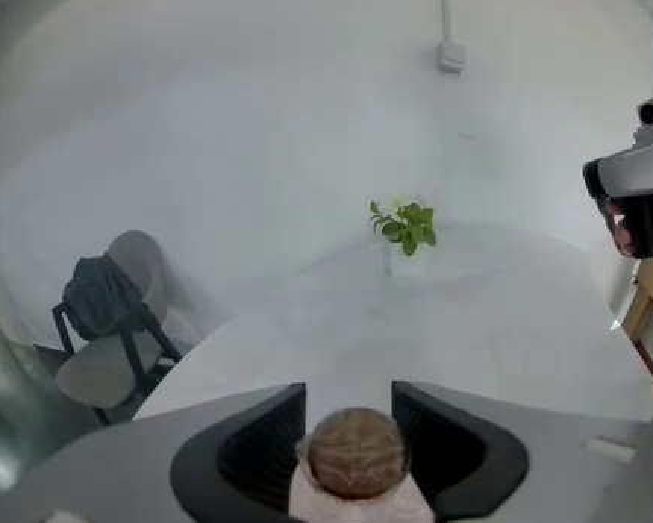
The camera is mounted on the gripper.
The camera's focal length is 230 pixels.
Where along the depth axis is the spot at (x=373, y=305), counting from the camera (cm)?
33.2
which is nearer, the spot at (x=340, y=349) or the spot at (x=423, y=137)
spot at (x=340, y=349)
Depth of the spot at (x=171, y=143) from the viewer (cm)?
69.9
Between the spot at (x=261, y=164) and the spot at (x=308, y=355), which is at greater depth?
spot at (x=261, y=164)
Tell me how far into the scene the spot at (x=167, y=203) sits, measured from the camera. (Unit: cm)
77.6
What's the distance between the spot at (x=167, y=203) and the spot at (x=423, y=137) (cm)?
94.8
